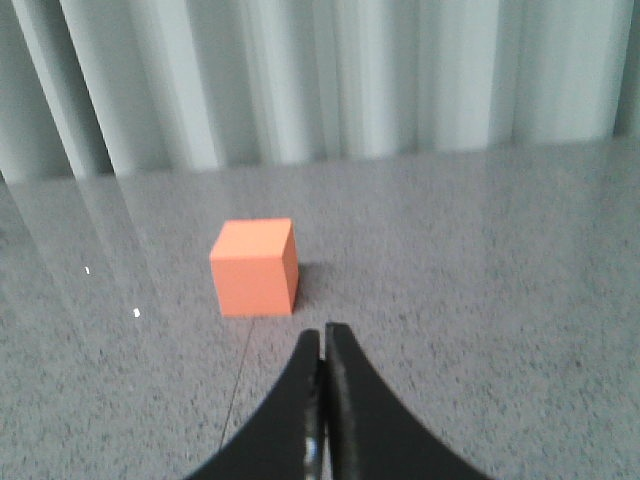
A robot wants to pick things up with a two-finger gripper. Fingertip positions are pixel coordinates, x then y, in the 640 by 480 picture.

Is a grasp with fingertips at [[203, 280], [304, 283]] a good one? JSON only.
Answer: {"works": true}

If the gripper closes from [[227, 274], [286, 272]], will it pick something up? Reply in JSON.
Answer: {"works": false, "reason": "too_narrow"}

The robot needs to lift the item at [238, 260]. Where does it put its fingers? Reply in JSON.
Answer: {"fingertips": [[209, 276], [307, 253]]}

